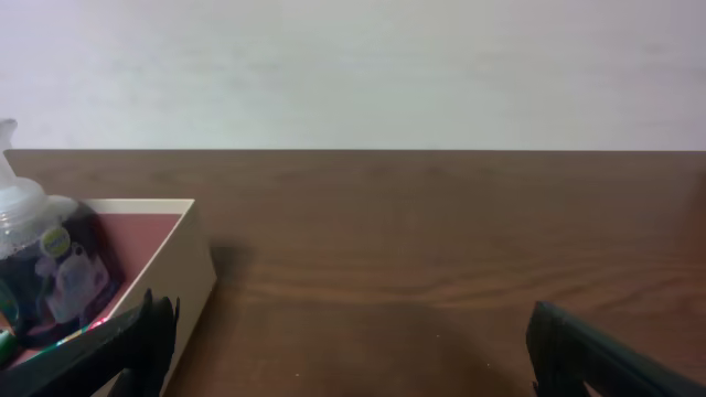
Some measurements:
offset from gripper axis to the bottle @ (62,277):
8.9 inches left; 4.0 inches down.
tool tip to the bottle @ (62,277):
11.4 inches.
